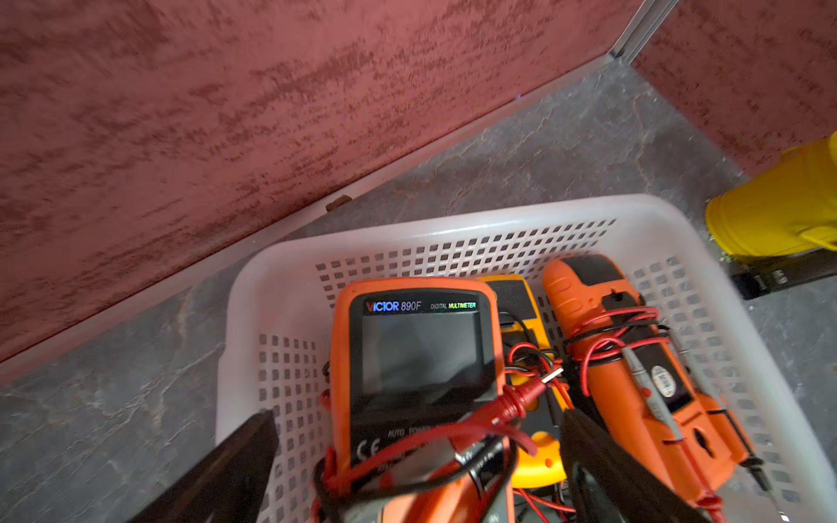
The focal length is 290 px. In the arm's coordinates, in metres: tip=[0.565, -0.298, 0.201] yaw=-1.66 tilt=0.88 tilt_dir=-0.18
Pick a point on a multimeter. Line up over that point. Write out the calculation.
Multimeter: at (416, 345)
Spot straight below the gripper: (408, 418)
Gap right in the picture ~ 0.004 m
Gap up in the picture ~ 0.027 m
Picture right, in the arm's axes = (cos(yaw), sin(yaw)) = (cos(-1.66), sin(-1.66)) = (-0.089, -0.996)
Picture up, in the arm's axes = (-sin(yaw), cos(yaw)) = (0.996, -0.089)
Move = gap right * picture right + gap up * picture up = 0.004 * (-0.089, -0.996) + 0.027 * (0.996, -0.089) = (0.027, -0.006) m
Target = tip + move = (0.565, -0.298) + (0.027, -0.006) = (0.592, -0.304) m
Length of the move = sqrt(0.027**2 + (-0.006)**2) = 0.028 m
Lined up before the move (within 0.02 m)? 0.028 >= 0.02, so no
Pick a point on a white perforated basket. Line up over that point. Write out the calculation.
White perforated basket: at (289, 284)
Spot straight below the gripper: (408, 418)
Gap right in the picture ~ -0.078 m
Gap up in the picture ~ 0.073 m
Picture right, in the arm's axes = (cos(yaw), sin(yaw)) = (cos(-1.66), sin(-1.66)) = (-0.089, -0.996)
Picture up, in the arm's axes = (-sin(yaw), cos(yaw)) = (0.996, -0.089)
Move = gap right * picture right + gap up * picture up = -0.078 * (-0.089, -0.996) + 0.073 * (0.996, -0.089) = (0.080, 0.071) m
Target = tip + move = (0.565, -0.298) + (0.080, 0.071) = (0.645, -0.227) m
Length of the move = sqrt(0.080**2 + 0.071**2) = 0.107 m
Lined up before the move (within 0.02 m)? 0.107 >= 0.02, so no
